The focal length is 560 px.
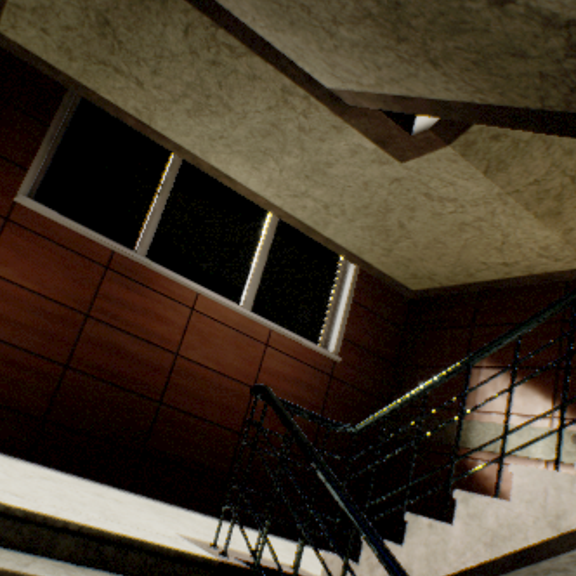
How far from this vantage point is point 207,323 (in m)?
5.75

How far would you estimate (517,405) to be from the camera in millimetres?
6024

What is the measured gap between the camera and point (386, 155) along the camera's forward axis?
16.2 feet

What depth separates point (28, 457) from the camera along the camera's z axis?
4.50 m

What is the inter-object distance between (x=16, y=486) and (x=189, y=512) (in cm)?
255

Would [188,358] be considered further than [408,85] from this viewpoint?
Yes

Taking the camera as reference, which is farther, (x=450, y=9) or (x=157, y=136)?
(x=157, y=136)

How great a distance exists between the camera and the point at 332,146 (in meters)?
4.98

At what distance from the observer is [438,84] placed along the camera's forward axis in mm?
2928

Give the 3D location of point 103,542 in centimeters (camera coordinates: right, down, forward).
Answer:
(-88, 120, 254)

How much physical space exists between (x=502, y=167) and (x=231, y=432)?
11.7 ft

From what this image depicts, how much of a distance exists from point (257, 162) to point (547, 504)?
12.7 ft

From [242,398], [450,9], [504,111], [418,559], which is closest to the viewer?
[450,9]

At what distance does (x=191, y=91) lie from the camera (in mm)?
4694

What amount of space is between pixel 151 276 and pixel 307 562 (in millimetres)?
2881

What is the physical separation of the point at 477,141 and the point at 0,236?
4049 millimetres

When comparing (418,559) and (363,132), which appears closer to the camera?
(418,559)

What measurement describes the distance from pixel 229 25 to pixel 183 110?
1.23 meters

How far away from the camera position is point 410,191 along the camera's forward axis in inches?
211

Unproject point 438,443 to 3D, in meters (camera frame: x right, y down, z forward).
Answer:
(1.59, 1.71, 6.47)

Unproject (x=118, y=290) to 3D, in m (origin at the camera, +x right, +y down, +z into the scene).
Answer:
(-1.66, 0.03, 5.17)

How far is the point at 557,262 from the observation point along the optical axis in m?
5.93

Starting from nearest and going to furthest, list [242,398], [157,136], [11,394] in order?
[11,394], [157,136], [242,398]
